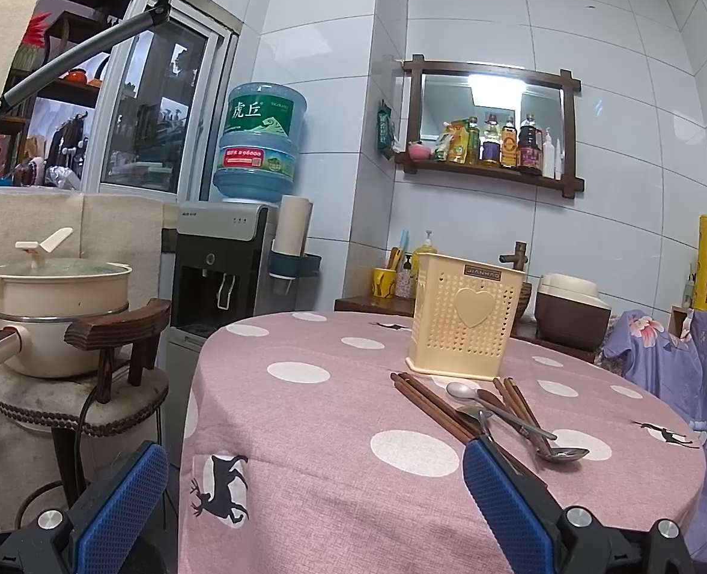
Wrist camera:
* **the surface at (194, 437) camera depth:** 11.9 inches
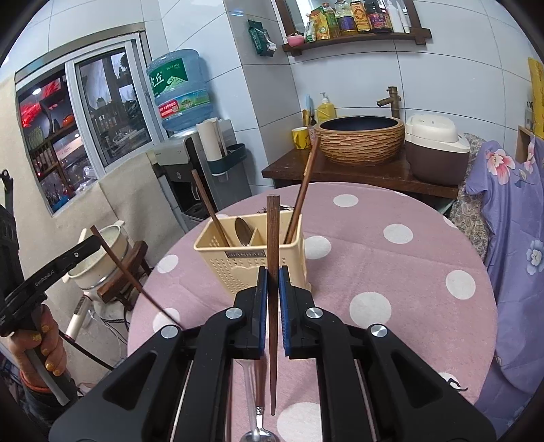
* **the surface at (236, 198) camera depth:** 41.3 inches
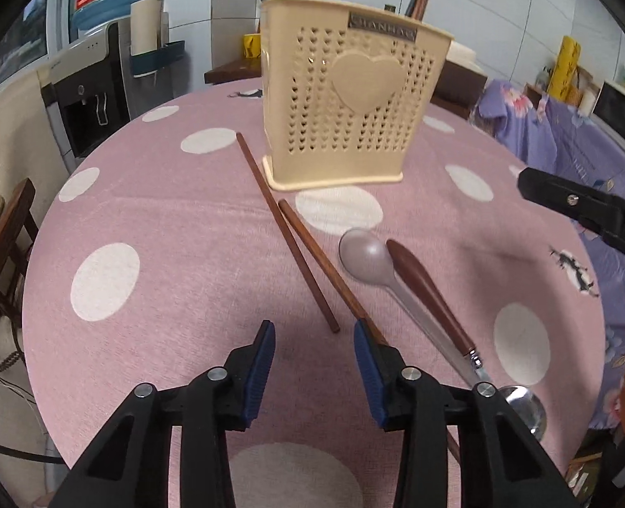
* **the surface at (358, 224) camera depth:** 7.5 inches
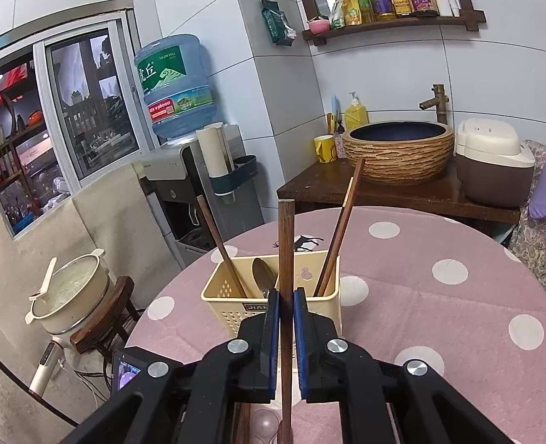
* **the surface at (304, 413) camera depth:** 9.7 inches
